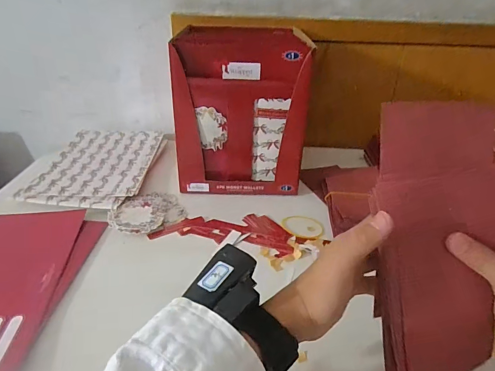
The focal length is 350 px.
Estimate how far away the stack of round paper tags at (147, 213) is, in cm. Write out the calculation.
Edge pixels: (109, 225), (177, 198)
Physical size ≈ 11.3 cm
Size in the image = √((177 - 109)² + (225 - 198)²) = 73 px
Depth = focal length · physical size / size in the image = 350 · 11.3 / 73 = 54.2 cm
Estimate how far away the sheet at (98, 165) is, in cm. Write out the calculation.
Edge pixels: (13, 197), (164, 138)
Physical size ≈ 30.3 cm
Size in the image = √((164 - 13)² + (197 - 138)²) = 162 px
Depth = focal length · physical size / size in the image = 350 · 30.3 / 162 = 65.5 cm
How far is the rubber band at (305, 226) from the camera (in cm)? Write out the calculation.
Edge pixels: (280, 223), (324, 231)
Physical size ≈ 6.6 cm
Size in the image = √((324 - 280)² + (231 - 223)²) = 45 px
Depth = focal length · physical size / size in the image = 350 · 6.6 / 45 = 51.3 cm
